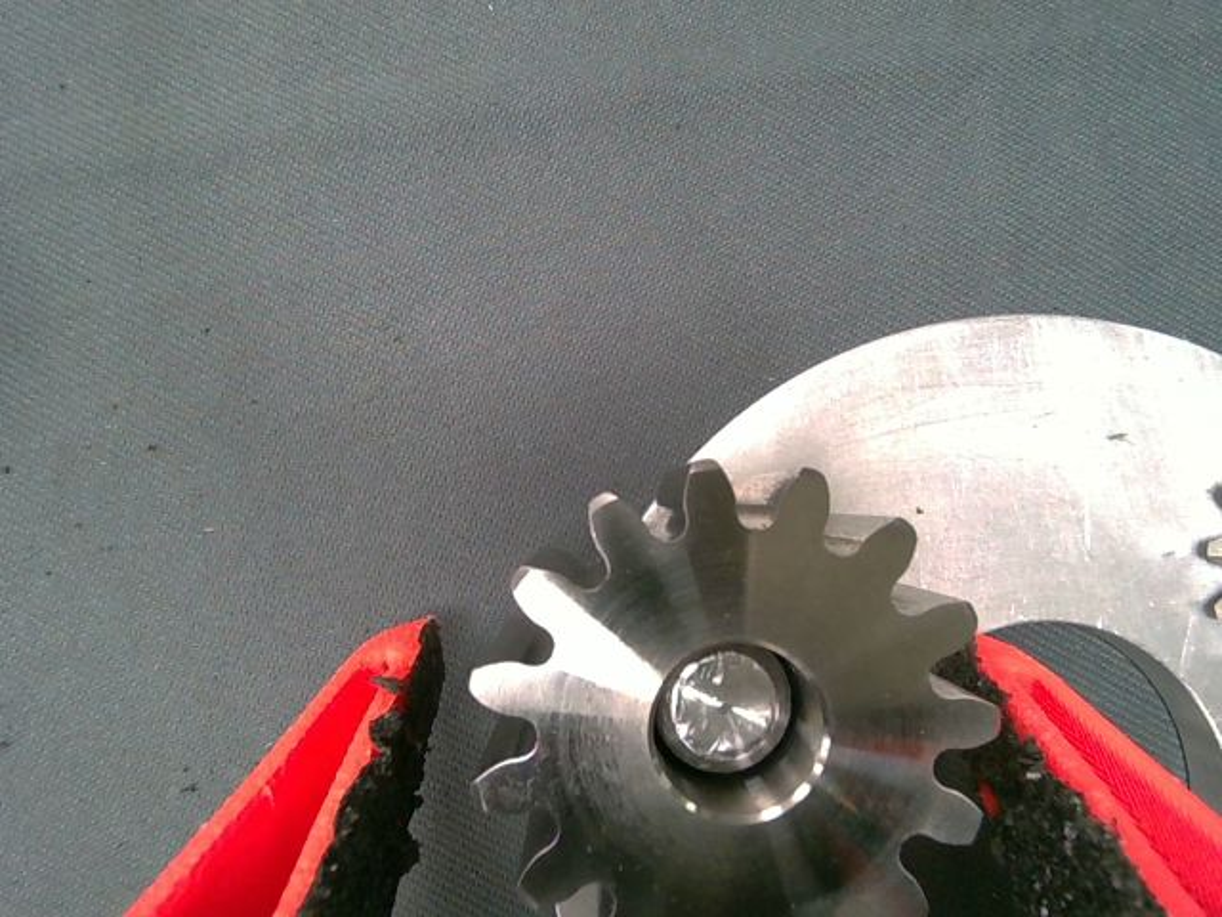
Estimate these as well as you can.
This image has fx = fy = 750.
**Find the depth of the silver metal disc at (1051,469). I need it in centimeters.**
10.7 centimeters.

